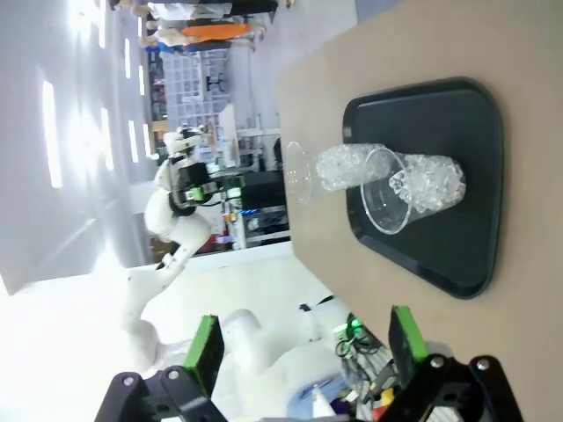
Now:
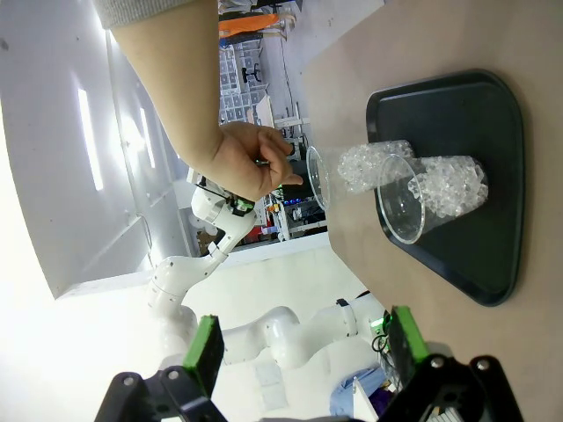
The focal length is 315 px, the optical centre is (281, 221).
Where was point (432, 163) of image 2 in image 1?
[415, 159]
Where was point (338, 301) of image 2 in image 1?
[301, 307]
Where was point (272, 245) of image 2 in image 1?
[231, 253]
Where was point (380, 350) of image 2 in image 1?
[343, 355]
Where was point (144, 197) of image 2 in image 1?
[100, 199]
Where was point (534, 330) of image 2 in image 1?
[510, 319]
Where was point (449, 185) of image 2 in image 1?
[431, 180]
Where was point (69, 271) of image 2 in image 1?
[24, 270]
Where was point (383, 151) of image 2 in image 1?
[362, 151]
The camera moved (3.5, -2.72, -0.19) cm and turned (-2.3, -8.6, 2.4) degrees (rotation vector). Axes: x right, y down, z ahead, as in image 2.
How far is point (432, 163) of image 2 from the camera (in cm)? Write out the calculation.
Match in image 1: (415, 159)
Lens distortion: too large to triangulate
Depth by eye: about 29.2 cm
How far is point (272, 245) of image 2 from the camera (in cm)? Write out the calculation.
Match in image 1: (231, 253)
Lens distortion: small
Corrected for the turn = (231, 253) rotated by (2.3, 8.6, -2.4) degrees = (280, 241)
Parallax in x = 280 - 272 = 8 px, too small to triangulate
Depth by eye: about 215.5 cm
